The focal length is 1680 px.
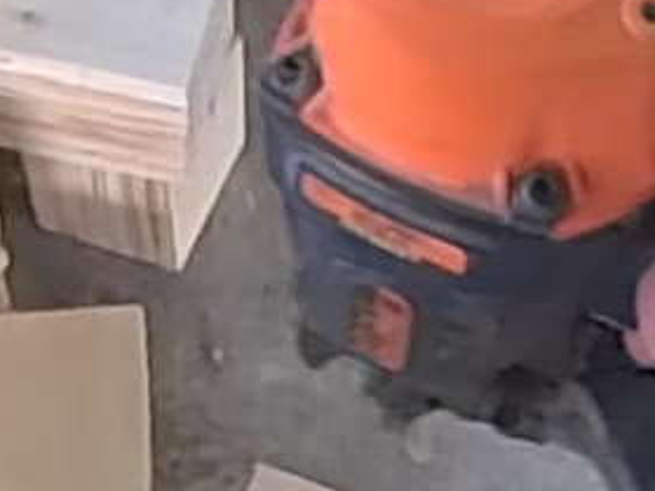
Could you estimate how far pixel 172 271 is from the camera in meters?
0.855

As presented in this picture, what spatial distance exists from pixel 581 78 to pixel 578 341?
0.577 ft

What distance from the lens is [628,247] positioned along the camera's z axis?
50.3 cm

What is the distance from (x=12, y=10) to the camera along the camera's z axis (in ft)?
2.362

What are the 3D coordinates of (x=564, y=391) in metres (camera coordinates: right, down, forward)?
(0.087, 0.054, 0.613)

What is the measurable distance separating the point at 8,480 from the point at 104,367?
0.066 meters

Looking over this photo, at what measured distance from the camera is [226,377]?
2.709 ft

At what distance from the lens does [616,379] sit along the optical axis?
23.52 inches

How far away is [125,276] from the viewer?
85.3 centimetres

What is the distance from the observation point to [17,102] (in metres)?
0.744

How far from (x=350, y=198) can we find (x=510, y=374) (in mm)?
134

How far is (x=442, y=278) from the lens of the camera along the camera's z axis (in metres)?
0.496

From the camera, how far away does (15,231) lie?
87.2 centimetres

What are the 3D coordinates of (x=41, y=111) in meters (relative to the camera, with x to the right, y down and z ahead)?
(-0.126, -0.059, 0.748)

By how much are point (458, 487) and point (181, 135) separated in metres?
0.220

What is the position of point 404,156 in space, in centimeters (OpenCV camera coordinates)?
(2.1, -2.4, 46.2)
